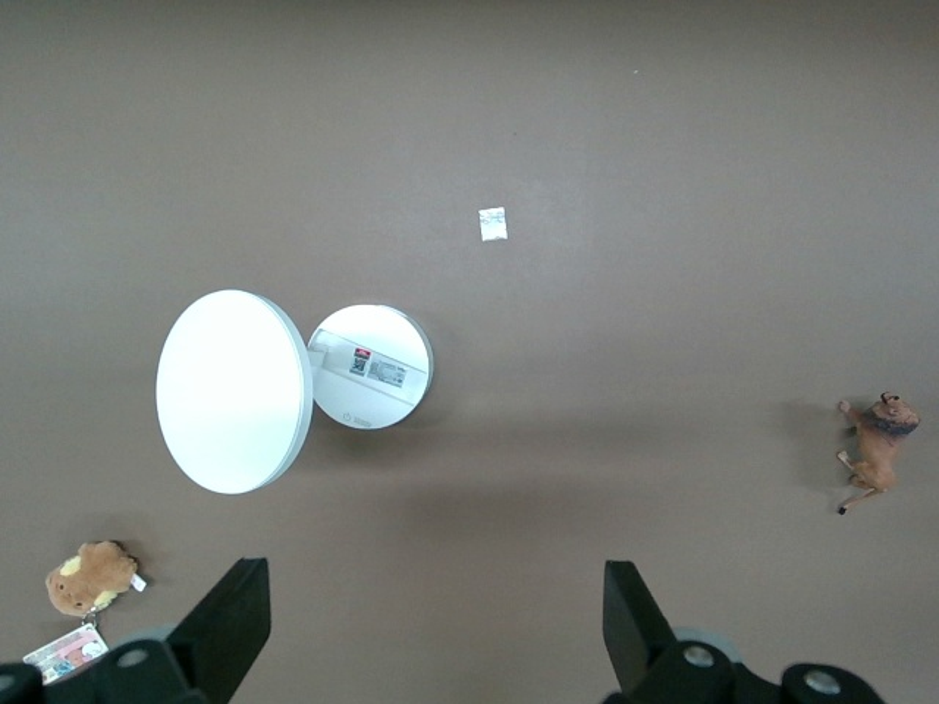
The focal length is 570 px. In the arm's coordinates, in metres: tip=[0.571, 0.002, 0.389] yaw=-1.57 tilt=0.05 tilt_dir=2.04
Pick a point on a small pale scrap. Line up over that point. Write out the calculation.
Small pale scrap: at (493, 216)
Spot straight below the gripper: (483, 376)
Error right in the image ≈ 0.012 m
Error up in the image ≈ 0.154 m
Image right, in the arm's axes = (cos(yaw), sin(yaw)) = (cos(-1.57), sin(-1.57)) = (0.001, -1.000)
Image up, in the arm's axes = (-sin(yaw), cos(yaw)) = (1.000, 0.001)
Move = error right * image right + error up * image up = 0.012 * (0.001, -1.000) + 0.154 * (1.000, 0.001) = (0.154, -0.012) m
Goal = tip + move = (0.571, 0.002) + (0.154, -0.012) = (0.725, -0.010) m
Distance to move = sqrt(0.154^2 + (-0.012)^2) = 0.154 m
Lined up to begin with (within 0.02 m)? 0.154 >= 0.02, so no
